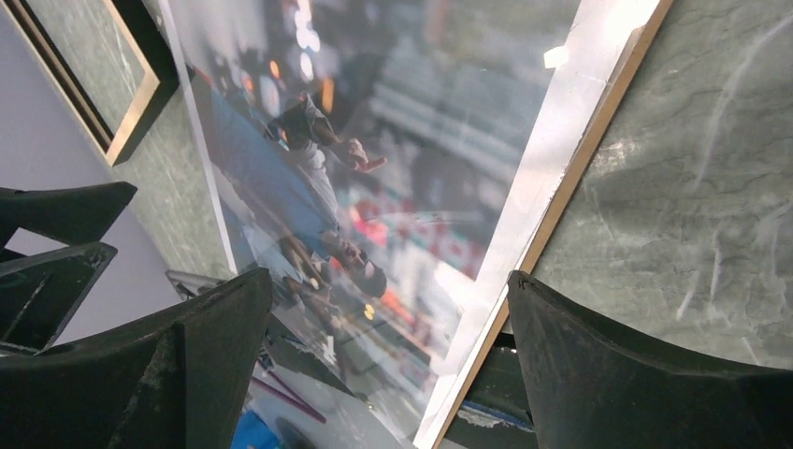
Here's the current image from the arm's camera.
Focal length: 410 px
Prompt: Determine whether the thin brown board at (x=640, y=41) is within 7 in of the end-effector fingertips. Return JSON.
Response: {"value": true}

